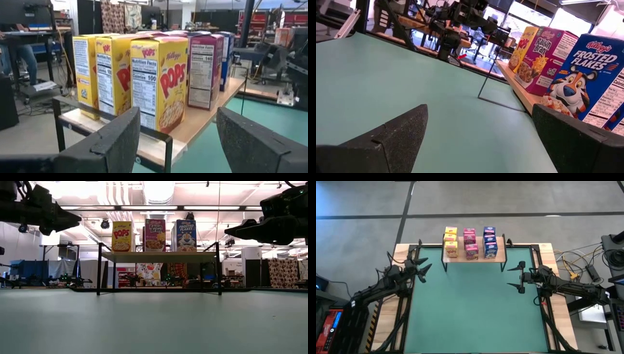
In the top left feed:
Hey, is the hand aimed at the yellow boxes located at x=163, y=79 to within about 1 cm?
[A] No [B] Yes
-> A
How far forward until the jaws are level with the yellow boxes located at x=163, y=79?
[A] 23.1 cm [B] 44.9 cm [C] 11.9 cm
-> C
